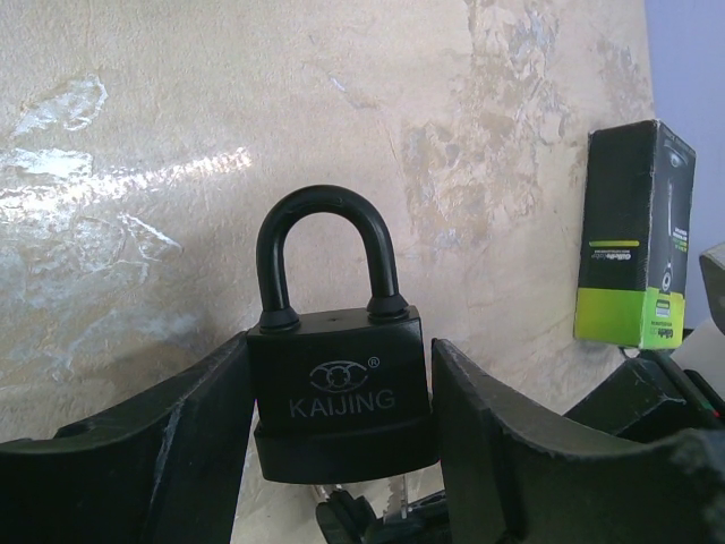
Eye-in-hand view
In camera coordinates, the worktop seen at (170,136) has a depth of 17.2 centimeters.
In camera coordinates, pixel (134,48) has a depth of 16.3 centimeters.
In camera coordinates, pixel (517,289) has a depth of 32.4 centimeters.
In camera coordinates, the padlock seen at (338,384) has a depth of 12.6 centimeters.
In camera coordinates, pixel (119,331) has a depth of 16.3 centimeters.
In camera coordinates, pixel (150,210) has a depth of 16.8 centimeters.
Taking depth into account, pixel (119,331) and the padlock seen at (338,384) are 9.2 centimeters apart.
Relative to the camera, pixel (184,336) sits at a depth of 17.8 centimeters.
